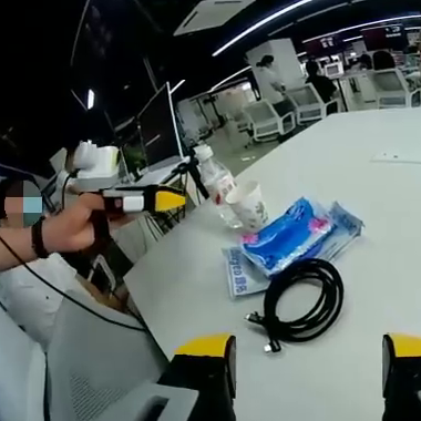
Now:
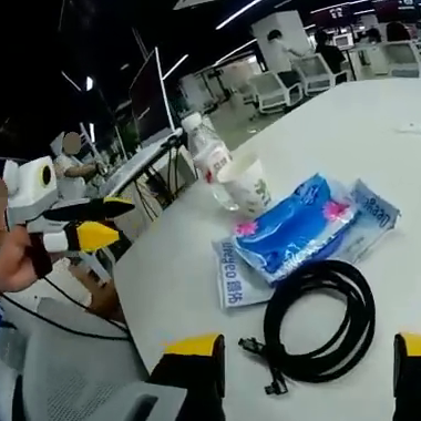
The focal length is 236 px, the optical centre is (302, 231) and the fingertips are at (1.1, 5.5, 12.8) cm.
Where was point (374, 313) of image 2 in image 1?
[343, 290]
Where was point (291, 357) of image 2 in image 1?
[284, 323]
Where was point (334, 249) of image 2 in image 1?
[315, 253]
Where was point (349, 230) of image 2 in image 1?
[327, 239]
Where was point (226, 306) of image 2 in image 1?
[234, 295]
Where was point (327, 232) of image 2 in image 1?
[310, 240]
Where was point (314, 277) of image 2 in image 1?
[300, 271]
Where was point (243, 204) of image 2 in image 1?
[246, 221]
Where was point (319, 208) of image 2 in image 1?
[305, 223]
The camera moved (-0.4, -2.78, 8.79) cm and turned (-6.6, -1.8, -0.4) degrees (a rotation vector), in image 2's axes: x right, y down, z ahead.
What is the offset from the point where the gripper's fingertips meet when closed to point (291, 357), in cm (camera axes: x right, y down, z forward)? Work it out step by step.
Same point in image 1: (284, 323)
Lens distortion: too large to triangulate
Depth by eye ≈ 16.9 cm
Right of the camera ≈ -0.9 cm
Down from the camera ≈ 10.1 cm
Offset = (right, down, depth) - fingertips = (-0.9, 10.1, 16.9) - (1.1, 5.5, 12.8) = (-2.0, 4.6, 4.1) cm
Would closing now pinch that exact spot? no
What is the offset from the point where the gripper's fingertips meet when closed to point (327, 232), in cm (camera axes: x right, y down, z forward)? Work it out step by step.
Same point in image 1: (310, 240)
Lens distortion: small
With the camera's turn undone = (310, 240) rotated by (6.6, 1.8, 0.4) degrees = (317, 213)
Disparity in y = 213 - 232 = -19 px
Pixels from centre = 213 - 231 = -18 px
Depth = (focal length · move down - pixels from centre · move ahead) / disparity = (236 · (-2.78) - (-18) · 8.79) / (-19) = (-656.08 - (-158.22)) / (-19) = -497.86 / (-19) = 26.2 cm
Right of the camera = (x - centre x) · depth / focal length = (327 - 302) · 26.2 / 236 = 2.8 cm
Down from the camera = (y - centre y) · depth / focal length = (232 - 231) · 26.2 / 236 = 0.1 cm
Offset = (right, down, depth) - fingertips = (2.8, 0.1, 26.2) - (1.1, 5.5, 12.8) = (1.7, -5.4, 13.4) cm
Would closing now pinch that exact spot? no
